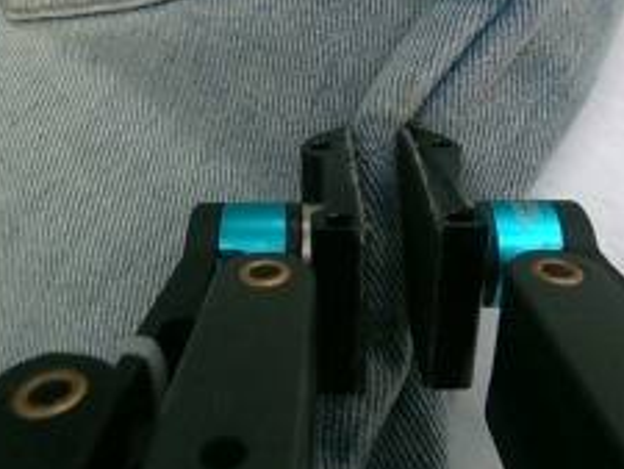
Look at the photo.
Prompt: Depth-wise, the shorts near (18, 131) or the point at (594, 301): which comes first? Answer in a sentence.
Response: That's the point at (594, 301).

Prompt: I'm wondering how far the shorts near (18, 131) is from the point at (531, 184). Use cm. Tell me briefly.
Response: roughly 10.1 cm

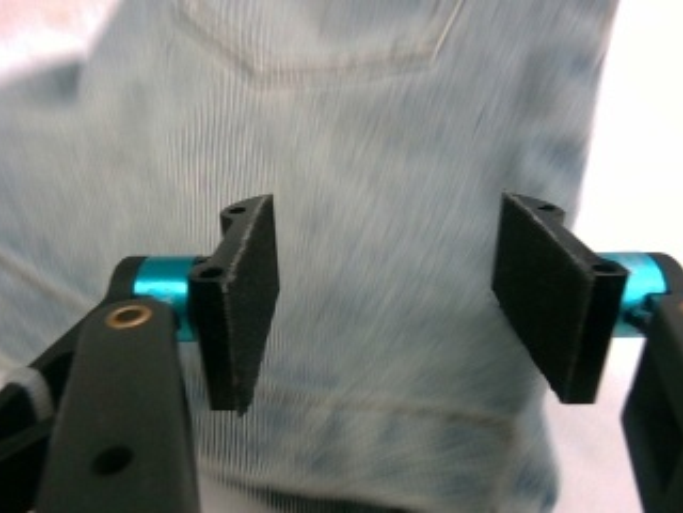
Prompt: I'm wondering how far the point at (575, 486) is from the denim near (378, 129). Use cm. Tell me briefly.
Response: roughly 11.0 cm

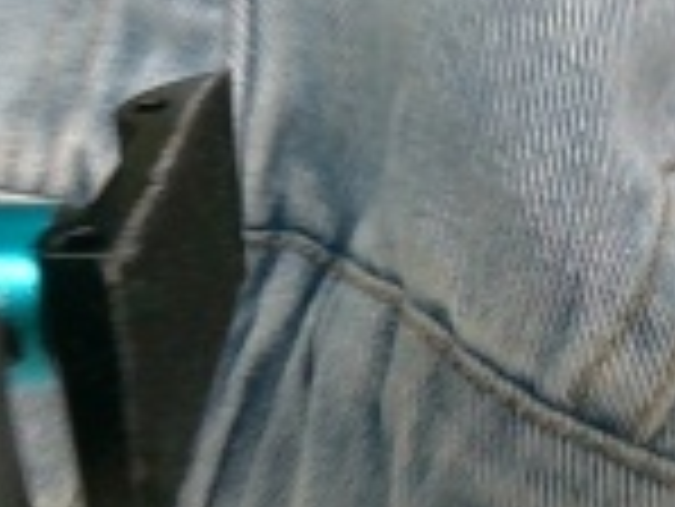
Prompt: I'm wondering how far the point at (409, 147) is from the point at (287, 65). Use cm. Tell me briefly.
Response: roughly 2.2 cm

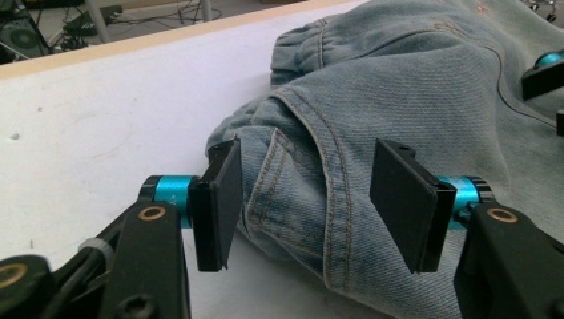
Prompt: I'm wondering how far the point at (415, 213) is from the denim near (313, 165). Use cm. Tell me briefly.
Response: roughly 7.0 cm

